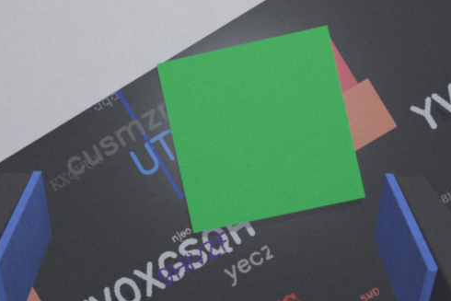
[request] How much further along its pointing direction must the tool tip go to reach the level of the tile at (260,130) in centimetres? Roughly is fine.
[reply] approximately 9 cm
[request] lateral delta fingertips to the tile at (260,130)
(in centimetres) Roughly is fine.
[reply] right by 2 cm
[request] How big is the gap between the gripper tips and point (22,48) in centimetres? Roughly is fine.
[reply] approximately 14 cm
